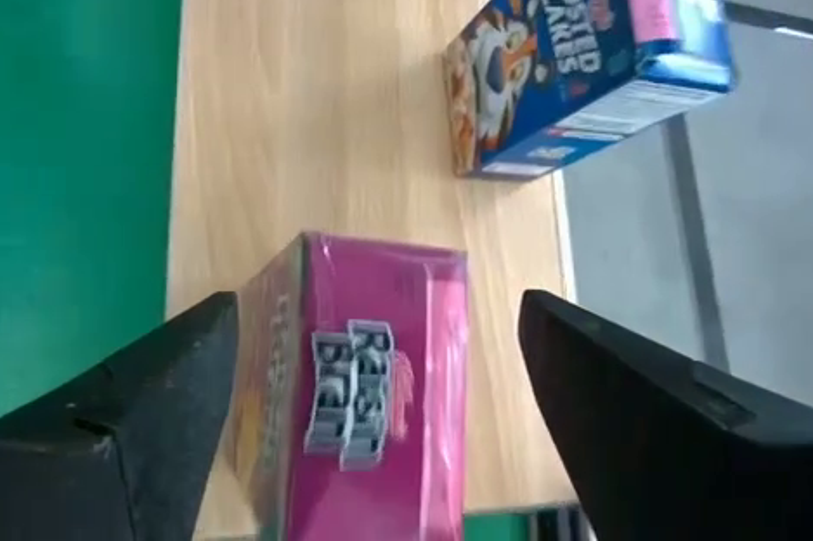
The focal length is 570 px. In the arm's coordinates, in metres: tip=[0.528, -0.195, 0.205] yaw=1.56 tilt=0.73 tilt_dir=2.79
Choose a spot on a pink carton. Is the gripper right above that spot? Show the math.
Pink carton: pixel (361, 385)
Where the gripper would land: (378, 330)
Offset right in the image ≈ -0.004 m
Offset up in the image ≈ -0.012 m
Image right, in the arm's axes = (cos(yaw), sin(yaw)) = (cos(1.56), sin(1.56)) = (0.011, 1.000)
Image up, in the arm's axes = (-sin(yaw), cos(yaw)) = (-1.000, 0.011)
Move = offset right · image right + offset up · image up = -0.004 · (0.011, 1.000) + (-0.012) · (-1.000, 0.011) = (0.012, -0.004) m
Goal = tip + move = (0.528, -0.195) + (0.012, -0.004) = (0.540, -0.199) m
Distance to move = √(0.012² + (-0.004)²) = 0.013 m
Lined up (within 0.02 m)? 0.013 < 0.02, so yes
